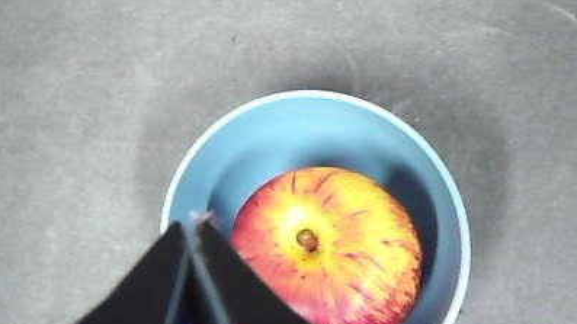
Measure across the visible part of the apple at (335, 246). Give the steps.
True span ≈ 7.2 cm
Opposite edges: (266, 183), (408, 312)
Span in the image = √((408 - 266)² + (312 - 183)²) = 192 px
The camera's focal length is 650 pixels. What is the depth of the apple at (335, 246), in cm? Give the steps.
Distance = focal length · true span / span in the image = 650 · 7.2 / 192 = 24.4 cm
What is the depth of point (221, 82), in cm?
34.7
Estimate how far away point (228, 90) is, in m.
0.34
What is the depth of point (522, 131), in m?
0.30
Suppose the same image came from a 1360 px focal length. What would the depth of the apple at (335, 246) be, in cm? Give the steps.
Distance = focal length · true span / span in the image = 1360 · 7.2 / 192 = 51.0 cm
